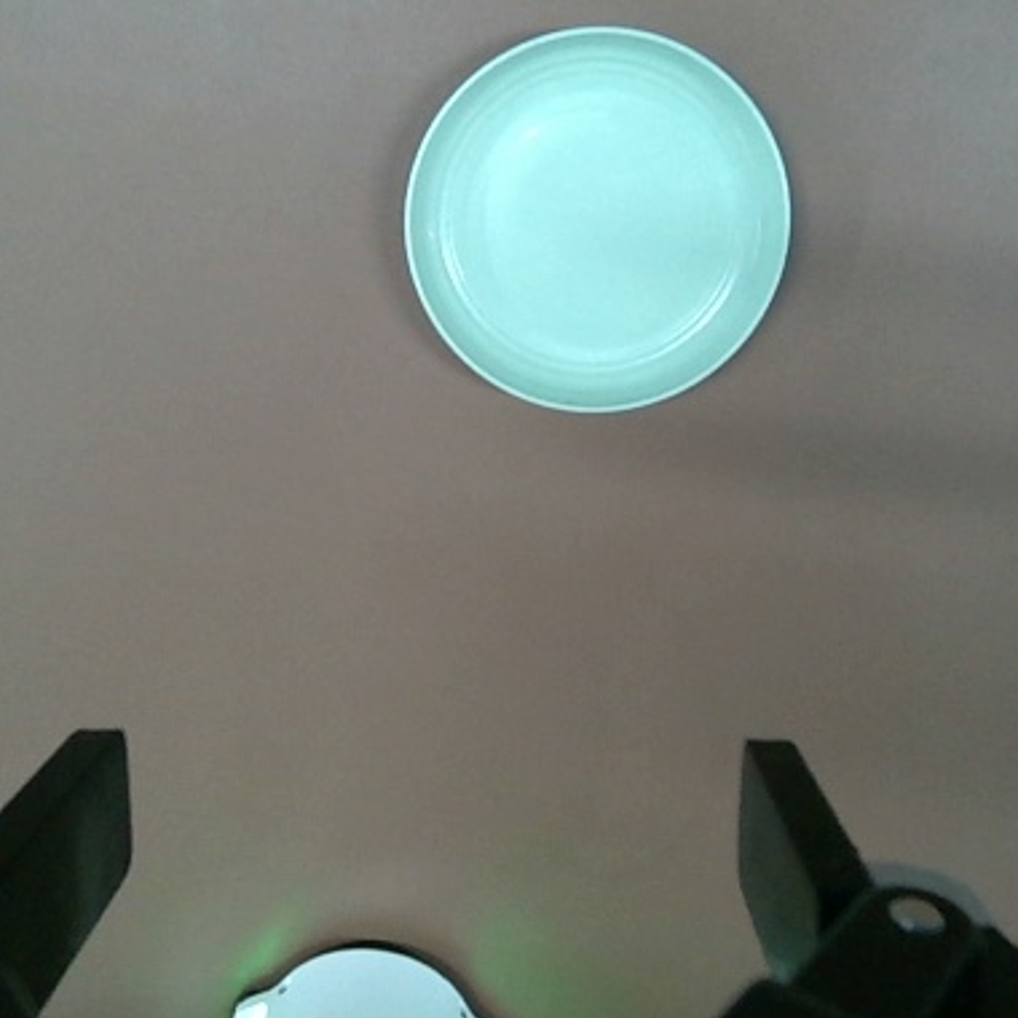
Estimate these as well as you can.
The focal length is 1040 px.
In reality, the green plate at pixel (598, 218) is 19.8 cm wide.
